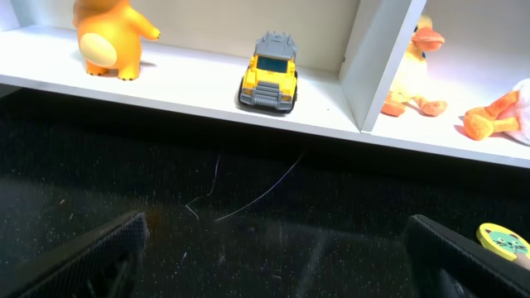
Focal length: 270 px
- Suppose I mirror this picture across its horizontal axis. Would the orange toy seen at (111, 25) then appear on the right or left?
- left
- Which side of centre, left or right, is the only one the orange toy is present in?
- left
